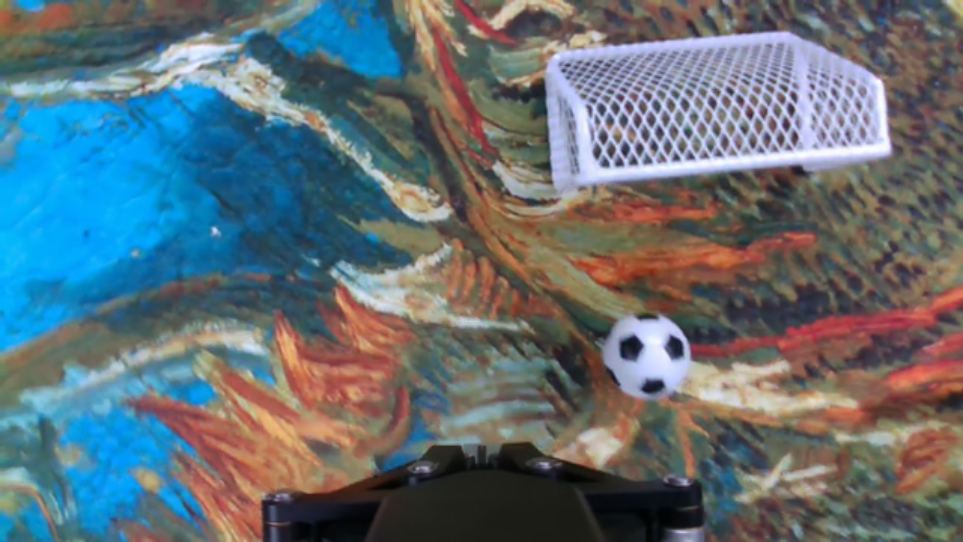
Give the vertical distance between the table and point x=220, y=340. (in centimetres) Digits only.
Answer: 0.0
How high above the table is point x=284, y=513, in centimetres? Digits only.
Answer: 17.5
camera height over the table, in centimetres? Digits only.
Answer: 29.4
